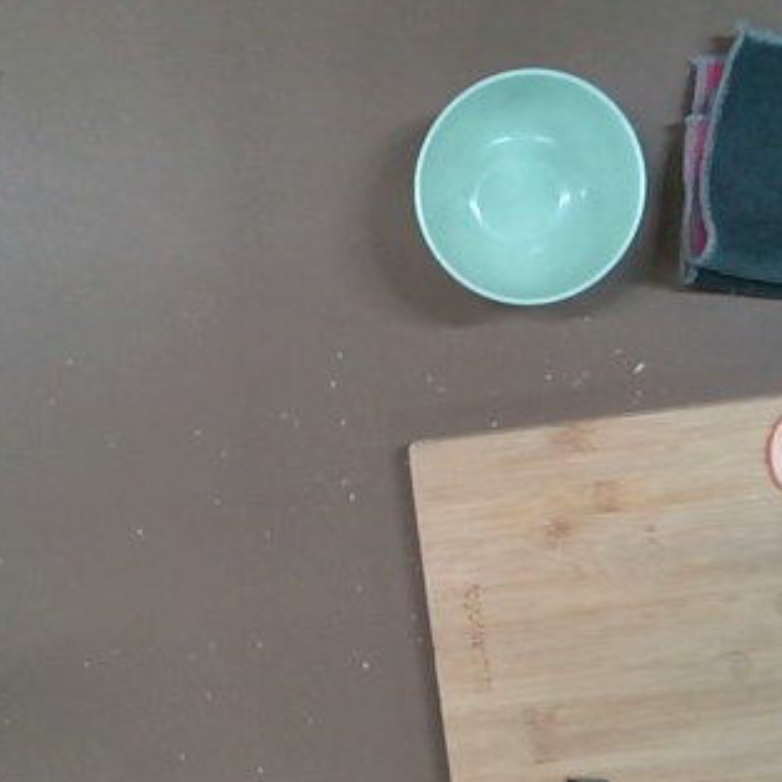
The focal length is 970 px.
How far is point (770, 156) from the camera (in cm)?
52.6
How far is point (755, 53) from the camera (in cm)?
52.3
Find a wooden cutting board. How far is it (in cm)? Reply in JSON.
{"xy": [630, 615], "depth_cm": 57.1}
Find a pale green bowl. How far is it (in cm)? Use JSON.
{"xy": [530, 161], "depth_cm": 53.4}
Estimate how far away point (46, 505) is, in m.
0.591
